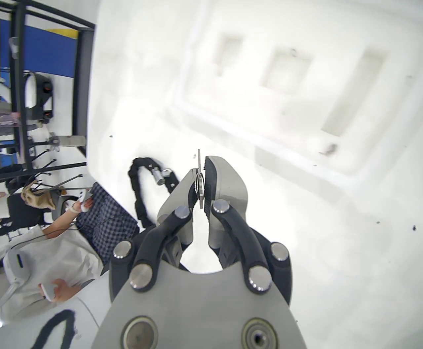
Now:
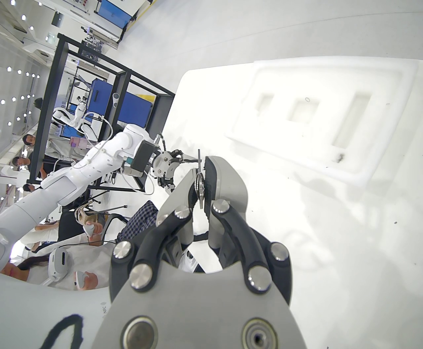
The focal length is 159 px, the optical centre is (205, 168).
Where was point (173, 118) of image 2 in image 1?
[100, 71]
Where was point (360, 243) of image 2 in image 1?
[335, 239]
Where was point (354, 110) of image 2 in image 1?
[359, 79]
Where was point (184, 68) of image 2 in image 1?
out of view
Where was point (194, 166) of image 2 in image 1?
[141, 142]
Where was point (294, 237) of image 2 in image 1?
[266, 230]
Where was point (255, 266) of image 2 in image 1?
on the gripper
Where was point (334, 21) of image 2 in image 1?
out of view
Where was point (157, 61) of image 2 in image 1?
out of view
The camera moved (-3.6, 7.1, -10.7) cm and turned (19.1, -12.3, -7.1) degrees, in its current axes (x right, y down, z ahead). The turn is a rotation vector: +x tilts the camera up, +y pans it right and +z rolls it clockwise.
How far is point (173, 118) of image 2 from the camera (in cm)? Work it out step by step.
Same point in image 1: (100, 71)
Lens distortion: too large to triangulate
Estimated depth ≈ 69.2 cm
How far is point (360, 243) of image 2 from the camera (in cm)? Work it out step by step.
Same point in image 1: (335, 239)
Lens distortion: too large to triangulate
Estimated depth ≈ 23.4 cm
